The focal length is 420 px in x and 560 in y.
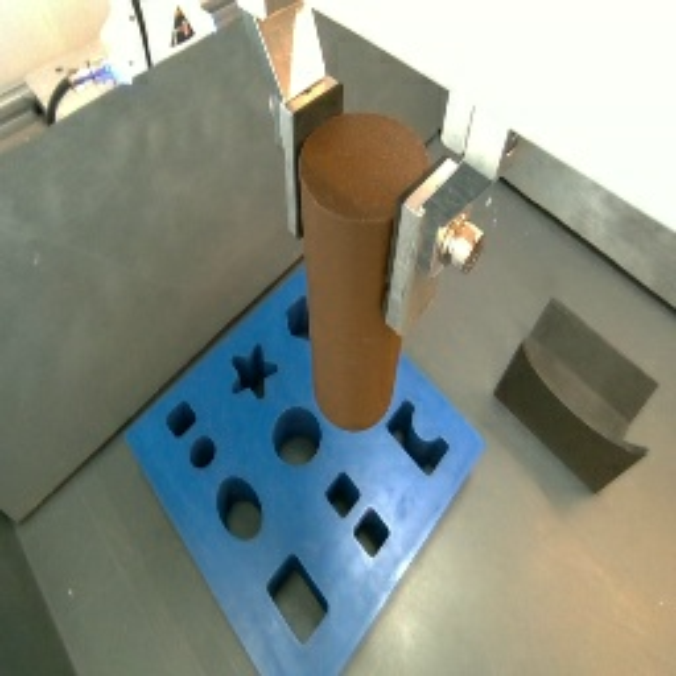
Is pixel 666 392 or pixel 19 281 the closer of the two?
pixel 19 281

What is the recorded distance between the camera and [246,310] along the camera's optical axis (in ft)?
1.612

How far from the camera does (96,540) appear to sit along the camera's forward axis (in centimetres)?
37.3

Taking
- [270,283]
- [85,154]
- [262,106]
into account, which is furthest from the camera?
[270,283]

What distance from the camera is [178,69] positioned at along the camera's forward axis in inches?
15.61

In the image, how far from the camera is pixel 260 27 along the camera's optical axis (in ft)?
0.387

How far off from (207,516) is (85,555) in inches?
5.06

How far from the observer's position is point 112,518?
1.251 feet

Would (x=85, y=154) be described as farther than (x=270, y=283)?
No

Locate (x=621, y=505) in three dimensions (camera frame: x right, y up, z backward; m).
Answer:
(0.284, -0.120, -0.398)

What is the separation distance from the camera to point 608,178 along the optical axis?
0.212ft

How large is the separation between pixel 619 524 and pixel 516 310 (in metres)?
0.198

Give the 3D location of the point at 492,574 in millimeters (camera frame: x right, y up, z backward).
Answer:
(146, -158, -370)

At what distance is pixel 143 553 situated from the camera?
1.212 ft

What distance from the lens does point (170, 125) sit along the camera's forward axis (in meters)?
0.406

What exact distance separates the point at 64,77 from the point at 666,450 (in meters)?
0.914

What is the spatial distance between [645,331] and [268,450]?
17.95 inches

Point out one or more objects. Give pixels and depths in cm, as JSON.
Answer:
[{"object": "peg", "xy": [349, 278], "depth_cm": 13.1}, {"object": "blue block", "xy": [299, 476], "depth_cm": 35.2}]
